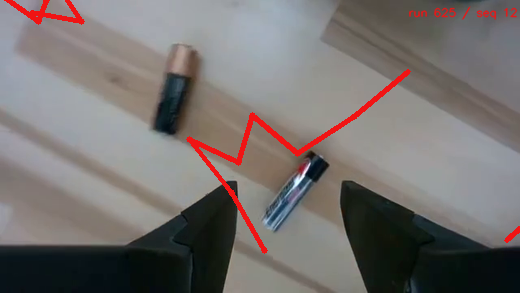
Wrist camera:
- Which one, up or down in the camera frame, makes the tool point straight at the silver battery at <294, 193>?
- Go down.
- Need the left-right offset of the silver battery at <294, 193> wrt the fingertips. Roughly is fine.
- For the silver battery at <294, 193>: 6 millimetres right.
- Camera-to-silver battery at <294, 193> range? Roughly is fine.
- It's about 142 millimetres away.
